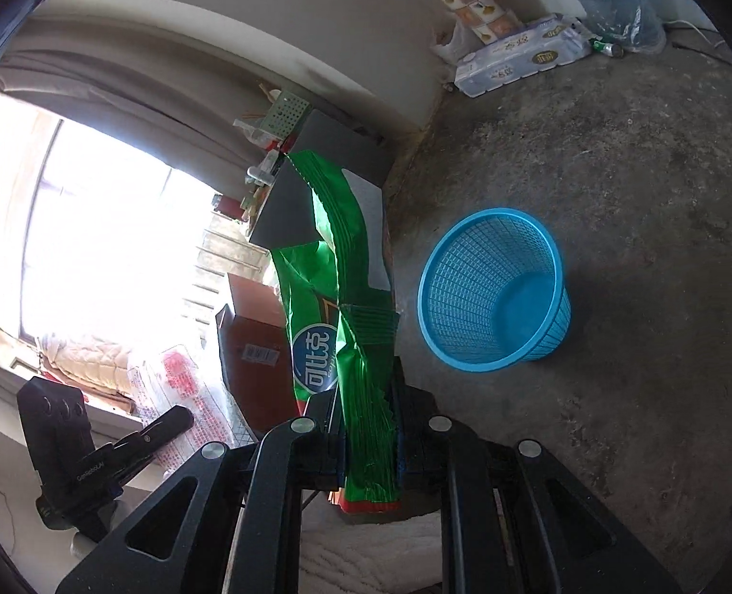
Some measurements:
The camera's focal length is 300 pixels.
Point (315, 466) is how far from the camera? In cm, please. Answer in JSON.
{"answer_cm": 6.5}
Estimate the true distance between point (396, 161) and point (446, 340). In cm, please. Answer in JSON.
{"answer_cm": 90.4}
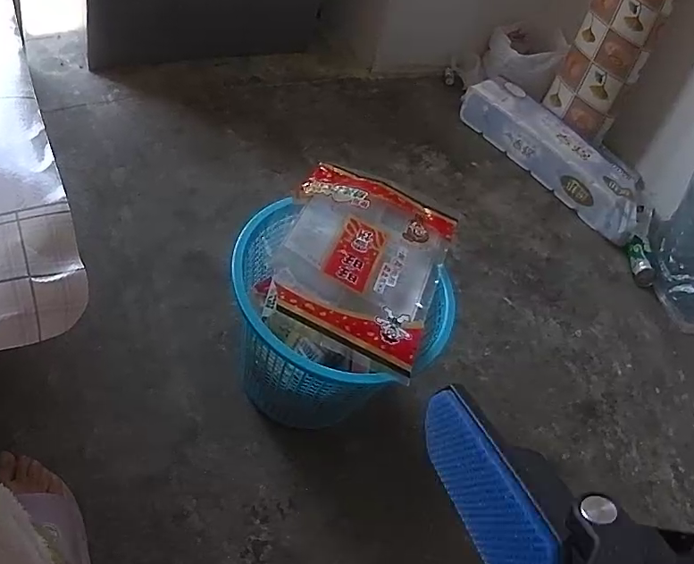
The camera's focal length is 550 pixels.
Point (599, 88) is how far from the camera? In cm, please. Answer in JSON.
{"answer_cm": 119.4}
Estimate the true distance between point (599, 88) and point (464, 61). In cm, please. Answer in JSON.
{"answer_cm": 40.8}
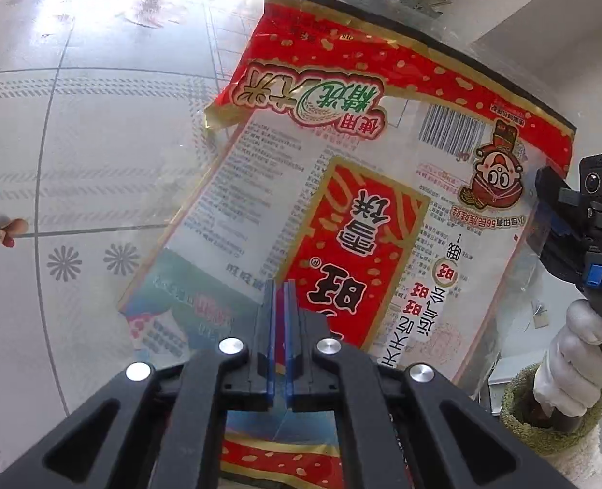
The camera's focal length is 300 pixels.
Point (309, 163) is how far from the camera? In cm, please. Answer in JSON.
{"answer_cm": 13.7}
Estimate the true distance between point (311, 121) and point (241, 161). In cm, please. Answer in JSON.
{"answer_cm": 4.0}
